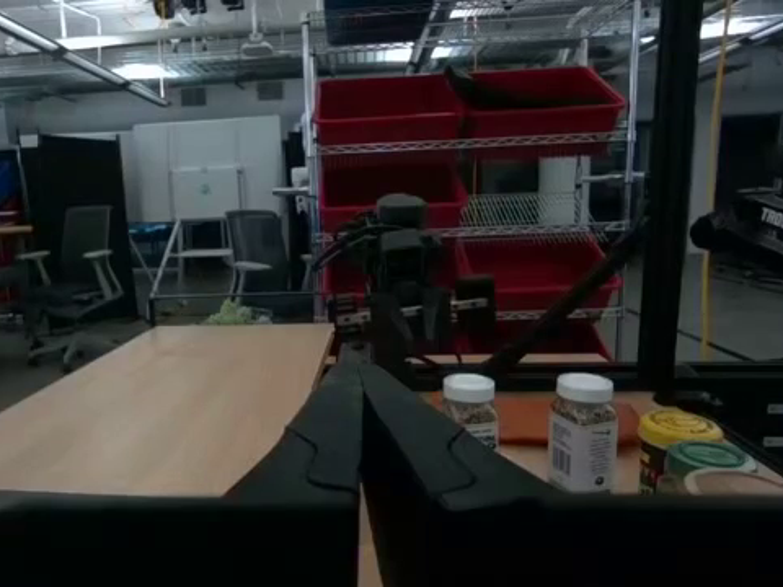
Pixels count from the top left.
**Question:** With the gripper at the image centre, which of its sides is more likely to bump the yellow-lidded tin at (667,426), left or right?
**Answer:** right

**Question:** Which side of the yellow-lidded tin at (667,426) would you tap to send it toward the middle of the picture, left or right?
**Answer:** right

